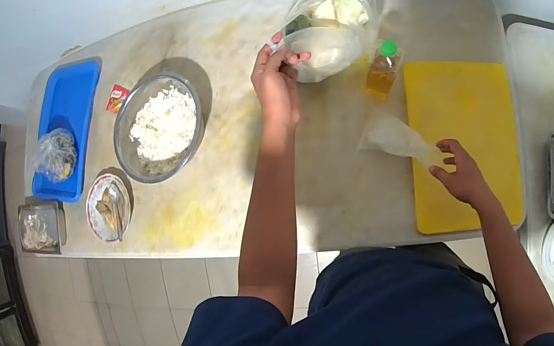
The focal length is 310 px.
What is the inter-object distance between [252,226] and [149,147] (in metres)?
0.533

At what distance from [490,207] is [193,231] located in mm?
718

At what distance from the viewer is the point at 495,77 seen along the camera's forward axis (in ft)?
2.182

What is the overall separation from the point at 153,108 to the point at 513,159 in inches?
38.60

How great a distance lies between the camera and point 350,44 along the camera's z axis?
0.606 m

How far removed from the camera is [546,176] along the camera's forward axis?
0.615 m

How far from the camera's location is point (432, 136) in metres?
0.702

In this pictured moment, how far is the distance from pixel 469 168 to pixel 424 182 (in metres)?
0.209

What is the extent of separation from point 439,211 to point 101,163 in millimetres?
1018

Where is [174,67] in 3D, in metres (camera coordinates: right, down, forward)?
(-0.317, -0.307, 0.856)

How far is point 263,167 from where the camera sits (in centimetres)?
46.5

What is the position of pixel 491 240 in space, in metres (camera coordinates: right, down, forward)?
(0.349, 0.109, 0.420)

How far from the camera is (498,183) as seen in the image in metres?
0.636

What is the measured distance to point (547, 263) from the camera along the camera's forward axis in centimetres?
59.5

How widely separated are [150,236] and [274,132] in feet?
1.962

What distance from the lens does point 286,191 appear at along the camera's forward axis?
47.1cm

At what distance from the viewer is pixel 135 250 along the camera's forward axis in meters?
0.879

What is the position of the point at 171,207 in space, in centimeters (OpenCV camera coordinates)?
(-30.3, 8.9, 84.8)
